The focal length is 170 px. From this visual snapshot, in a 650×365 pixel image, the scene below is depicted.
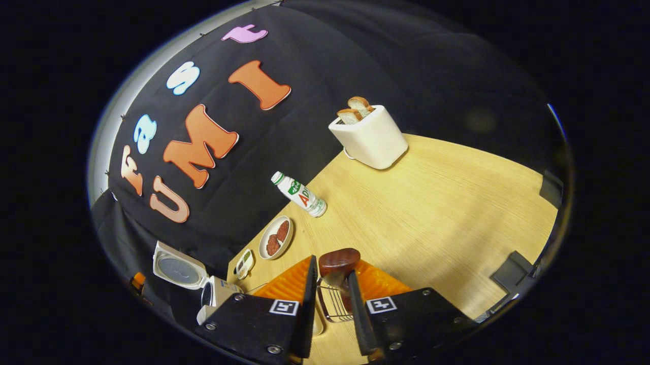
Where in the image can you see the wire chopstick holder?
[335,306]

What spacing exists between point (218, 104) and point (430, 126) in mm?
1005

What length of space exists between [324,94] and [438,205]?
2.174ft

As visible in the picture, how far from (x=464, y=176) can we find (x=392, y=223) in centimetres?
18.7

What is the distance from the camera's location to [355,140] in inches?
13.80

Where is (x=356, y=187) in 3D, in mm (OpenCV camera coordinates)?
(88, 8, 465)

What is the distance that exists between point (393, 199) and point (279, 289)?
316 mm

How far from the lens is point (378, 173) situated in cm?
43.6

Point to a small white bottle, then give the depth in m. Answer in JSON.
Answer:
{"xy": [299, 194], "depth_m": 0.448}

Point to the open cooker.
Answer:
(216, 294)

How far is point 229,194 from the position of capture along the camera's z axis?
2.322ft

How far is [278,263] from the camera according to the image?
46.8 centimetres

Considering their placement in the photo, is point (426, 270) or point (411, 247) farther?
point (411, 247)

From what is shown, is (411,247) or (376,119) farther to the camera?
(376,119)

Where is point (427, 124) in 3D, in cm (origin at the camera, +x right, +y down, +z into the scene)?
(50.7, -34.4, 64.2)

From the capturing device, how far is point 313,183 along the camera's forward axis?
27.75 inches

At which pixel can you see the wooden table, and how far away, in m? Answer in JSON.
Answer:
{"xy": [432, 203], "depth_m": 0.258}

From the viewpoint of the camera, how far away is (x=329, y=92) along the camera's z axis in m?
0.621

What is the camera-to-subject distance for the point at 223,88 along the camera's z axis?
474mm

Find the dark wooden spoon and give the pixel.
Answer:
[339,259]

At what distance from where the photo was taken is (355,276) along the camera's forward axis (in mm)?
102

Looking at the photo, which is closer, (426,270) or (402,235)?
(426,270)
